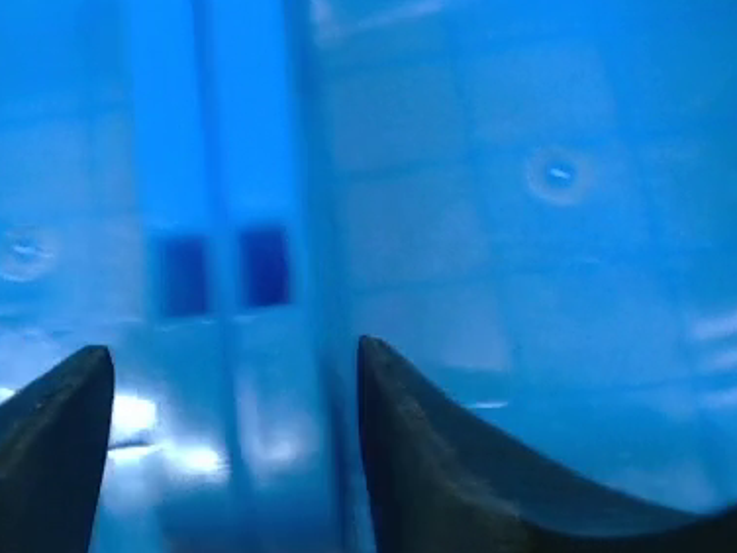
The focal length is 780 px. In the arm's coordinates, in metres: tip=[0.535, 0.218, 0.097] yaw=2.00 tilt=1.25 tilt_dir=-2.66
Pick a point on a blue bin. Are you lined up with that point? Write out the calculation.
Blue bin: at (210, 79)
Going straight down, the gripper lands at: (233, 360)
Offset right in the image ≈ 0.005 m (as if seen from straight overhead; perspective puts the point's pixel left of the landing spot)
Offset up in the image ≈ 0.028 m
Image right, in the arm's axes = (cos(yaw), sin(yaw)) = (cos(2.00), sin(2.00)) = (-0.416, 0.909)
Image up, in the arm's axes = (-sin(yaw), cos(yaw)) = (-0.909, -0.416)
Move = offset right × image right + offset up × image up = 0.005 × (-0.416, 0.909) + 0.028 × (-0.909, -0.416) = (-0.028, -0.007) m
Target = tip + move = (0.535, 0.218) + (-0.028, -0.007) = (0.507, 0.211) m
Length of the move = √((-0.028)² + (-0.007)²) = 0.029 m
Lined up (within 0.02 m)? 0.029 ≥ 0.02, so no
